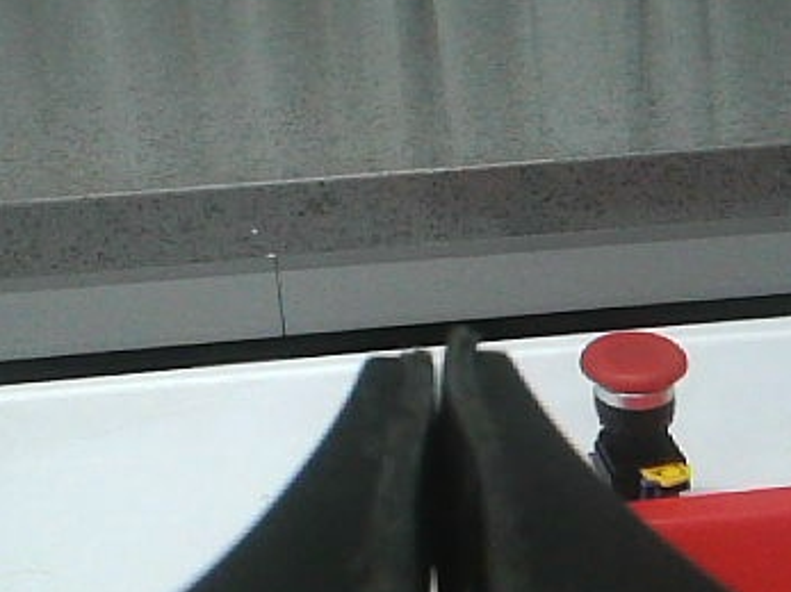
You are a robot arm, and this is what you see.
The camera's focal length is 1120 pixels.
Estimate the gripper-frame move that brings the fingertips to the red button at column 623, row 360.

right by 2.9in / down by 5.3in / forward by 10.2in

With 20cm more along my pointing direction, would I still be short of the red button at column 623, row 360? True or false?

true

